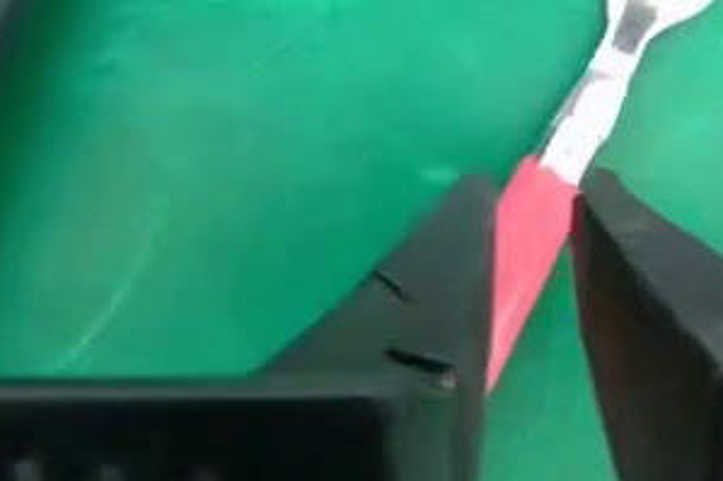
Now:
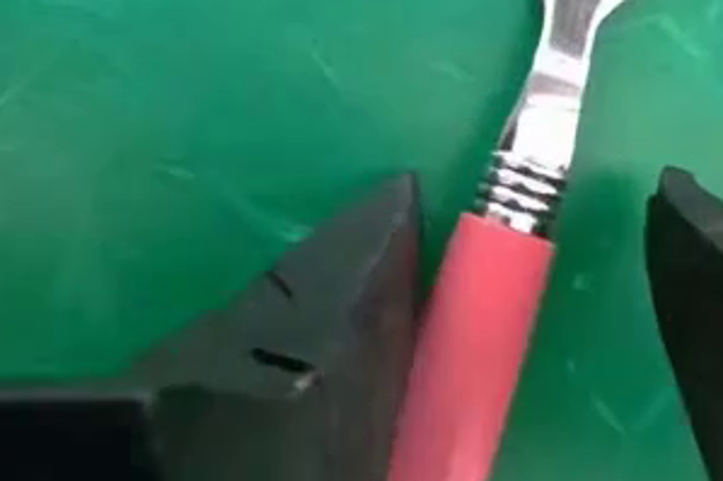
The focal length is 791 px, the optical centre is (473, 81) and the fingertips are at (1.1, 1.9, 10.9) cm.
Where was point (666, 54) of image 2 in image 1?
[722, 67]
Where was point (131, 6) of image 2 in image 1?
[337, 8]
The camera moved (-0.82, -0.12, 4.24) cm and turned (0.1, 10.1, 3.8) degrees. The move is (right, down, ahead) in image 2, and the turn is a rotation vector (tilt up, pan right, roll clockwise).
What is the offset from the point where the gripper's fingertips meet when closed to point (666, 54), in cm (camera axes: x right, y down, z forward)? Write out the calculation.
Same point in image 1: (722, 67)
Lens distortion: small
With the camera's turn undone = (722, 67) rotated by (-0.1, -10.1, -3.8) degrees = (574, 58)
Shift in x = 574 - 666 = -92 px
Pixels from centre = 574 - 473 = 101 px
Depth = (focal length * move right - pixels from centre * move ahead) / shift = (791 * (-0.82) - 101 * 4.24) / (-92) = (-648.62 - 428.24) / (-92) = -1076.86 / (-92) = 11.7 cm
Right of the camera = (x - centre x) * depth / focal length = (666 - 473) * 11.7 / 791 = 2.9 cm
Down from the camera = (y - centre y) * depth / focal length = (54 - 81) * 11.7 / 791 = -0.4 cm
Offset = (right, down, depth) - fingertips = (2.9, -0.4, 11.7) - (1.1, 1.9, 10.9) = (1.8, -2.3, 0.8) cm
Would the fingertips close on that exact spot? no
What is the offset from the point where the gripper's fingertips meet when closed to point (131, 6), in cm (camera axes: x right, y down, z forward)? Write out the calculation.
Same point in image 1: (337, 8)
Lens distortion: small
With the camera's turn undone = (337, 8) rotated by (-0.1, -10.1, -3.8) degrees = (183, 20)
Shift in x = 183 - 131 = 52 px
Pixels from centre = 183 - 473 = -290 px
Depth = (focal length * move right - pixels from centre * move ahead) / shift = (791 * (-0.82) - (-290) * 4.24) / 52 = (-648.62 - (-1229.6)) / 52 = 580.98 / 52 = 11.2 cm
Right of the camera = (x - centre x) * depth / focal length = (131 - 473) * 11.2 / 791 = -4.8 cm
Down from the camera = (y - centre y) * depth / focal length = (6 - 81) * 11.2 / 791 = -1.1 cm
Offset = (right, down, depth) - fingertips = (-4.8, -1.1, 11.2) - (1.1, 1.9, 10.9) = (-5.9, -3.0, 0.3) cm
Would the fingertips close on that exact spot? no
